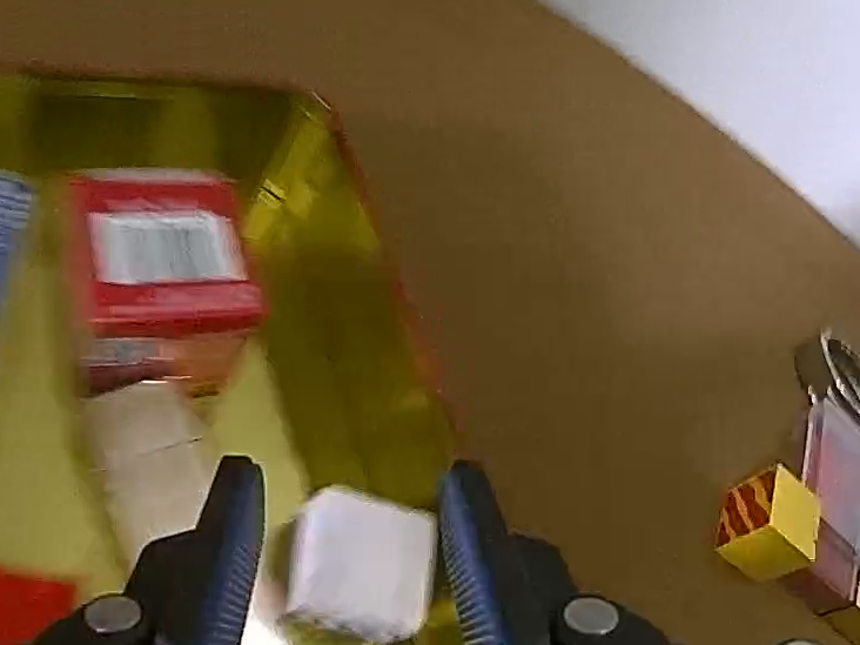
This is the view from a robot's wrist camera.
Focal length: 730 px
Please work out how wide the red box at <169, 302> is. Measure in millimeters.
42 mm
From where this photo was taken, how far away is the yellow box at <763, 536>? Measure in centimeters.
22.5 cm
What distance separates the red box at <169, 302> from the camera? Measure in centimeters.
15.4 cm
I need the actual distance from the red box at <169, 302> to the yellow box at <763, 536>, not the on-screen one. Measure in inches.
8.8 in
